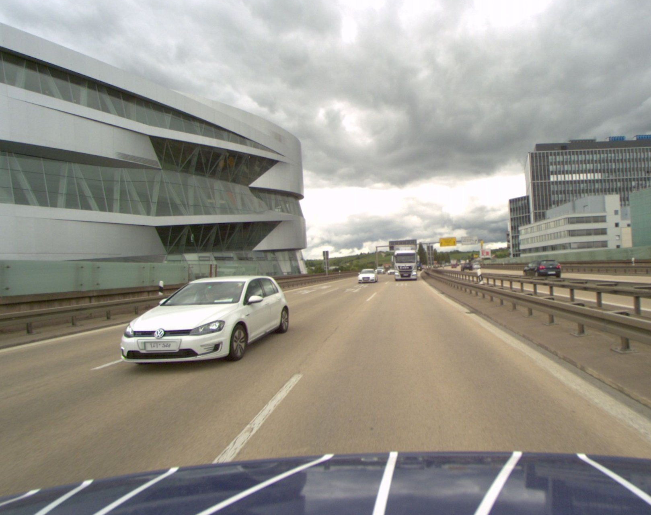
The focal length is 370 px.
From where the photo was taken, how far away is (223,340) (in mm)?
6277

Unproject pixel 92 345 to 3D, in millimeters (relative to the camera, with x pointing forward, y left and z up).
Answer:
(10117, 5473, -2181)

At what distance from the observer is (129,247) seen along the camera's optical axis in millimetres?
60352

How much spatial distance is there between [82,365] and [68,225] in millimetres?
54536

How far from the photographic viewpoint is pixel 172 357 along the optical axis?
6020 millimetres

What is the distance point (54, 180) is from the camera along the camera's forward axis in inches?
2163

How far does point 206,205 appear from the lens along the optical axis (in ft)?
235

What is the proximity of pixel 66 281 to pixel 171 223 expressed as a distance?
53549 millimetres

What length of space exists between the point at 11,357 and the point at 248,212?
72.5m

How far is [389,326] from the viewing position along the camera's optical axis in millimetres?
9926

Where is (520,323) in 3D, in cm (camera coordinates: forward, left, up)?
(861, -505, -170)

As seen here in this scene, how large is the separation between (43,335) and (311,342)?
329 inches

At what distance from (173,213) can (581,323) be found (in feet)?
220

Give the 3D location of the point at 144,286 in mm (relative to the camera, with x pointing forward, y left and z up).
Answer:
(17417, 7406, -1303)

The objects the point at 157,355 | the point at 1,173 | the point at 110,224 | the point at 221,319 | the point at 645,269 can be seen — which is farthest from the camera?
the point at 110,224

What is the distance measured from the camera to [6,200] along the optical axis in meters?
50.9

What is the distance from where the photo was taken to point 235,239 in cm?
7838

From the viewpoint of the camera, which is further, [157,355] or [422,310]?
[422,310]

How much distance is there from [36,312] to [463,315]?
12980mm

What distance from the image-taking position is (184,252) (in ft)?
226

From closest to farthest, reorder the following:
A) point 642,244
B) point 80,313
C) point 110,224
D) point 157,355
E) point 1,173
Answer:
point 157,355
point 80,313
point 1,173
point 110,224
point 642,244

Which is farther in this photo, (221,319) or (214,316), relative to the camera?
(214,316)

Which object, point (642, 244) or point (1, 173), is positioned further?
point (642, 244)
